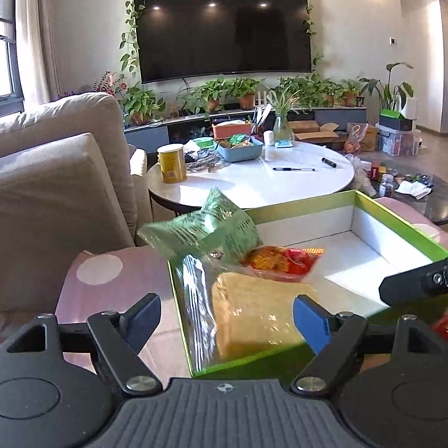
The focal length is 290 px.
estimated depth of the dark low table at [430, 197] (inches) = 35
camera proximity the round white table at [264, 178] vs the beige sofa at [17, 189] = beige sofa
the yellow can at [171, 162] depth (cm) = 92
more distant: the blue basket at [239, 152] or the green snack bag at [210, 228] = blue basket
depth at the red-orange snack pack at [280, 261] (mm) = 289
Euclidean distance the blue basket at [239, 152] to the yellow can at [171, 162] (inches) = 11
